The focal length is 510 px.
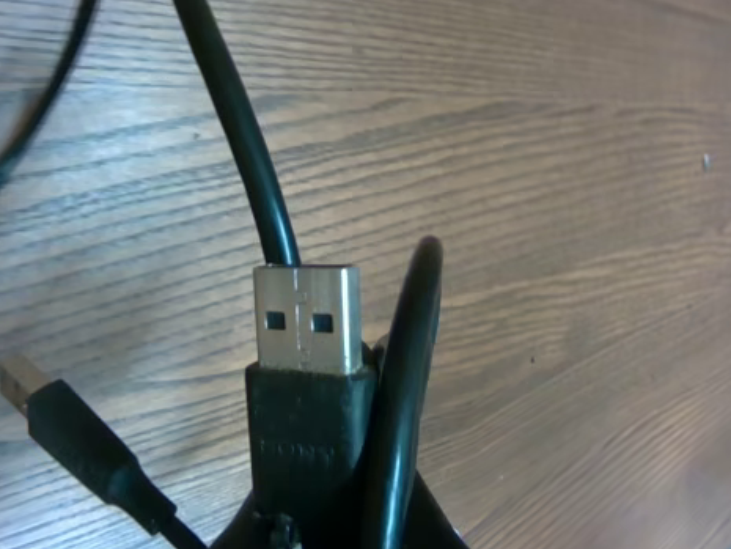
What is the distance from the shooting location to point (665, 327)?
0.496m

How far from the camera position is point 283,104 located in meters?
0.243

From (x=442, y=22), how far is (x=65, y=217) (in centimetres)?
22.6

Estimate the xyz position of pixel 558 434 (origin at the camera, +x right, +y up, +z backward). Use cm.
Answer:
(15.3, -12.7, -40.5)

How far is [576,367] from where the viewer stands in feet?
1.349

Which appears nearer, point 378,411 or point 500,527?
point 378,411

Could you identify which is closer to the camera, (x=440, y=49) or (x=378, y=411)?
(x=378, y=411)

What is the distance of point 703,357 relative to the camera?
55.4 centimetres

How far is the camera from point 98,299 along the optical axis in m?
0.203

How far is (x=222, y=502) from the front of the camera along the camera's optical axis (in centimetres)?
24.4

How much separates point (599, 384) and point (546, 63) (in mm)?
262

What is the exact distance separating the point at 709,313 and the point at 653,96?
0.255 metres

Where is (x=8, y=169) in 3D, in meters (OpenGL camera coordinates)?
(-0.130, 0.038, -0.182)

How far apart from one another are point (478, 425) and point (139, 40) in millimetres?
297

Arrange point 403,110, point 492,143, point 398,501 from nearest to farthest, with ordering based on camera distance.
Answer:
point 398,501, point 403,110, point 492,143

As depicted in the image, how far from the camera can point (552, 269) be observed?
380 mm

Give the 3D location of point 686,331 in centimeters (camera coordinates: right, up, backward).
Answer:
(32.5, -5.8, -52.2)

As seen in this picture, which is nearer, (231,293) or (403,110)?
(231,293)

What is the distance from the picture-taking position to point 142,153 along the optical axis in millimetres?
208

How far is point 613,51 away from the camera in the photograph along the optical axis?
1.307 feet

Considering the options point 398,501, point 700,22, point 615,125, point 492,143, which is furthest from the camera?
point 700,22

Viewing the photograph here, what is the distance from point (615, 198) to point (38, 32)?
1.323ft

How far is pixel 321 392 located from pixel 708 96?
0.578m
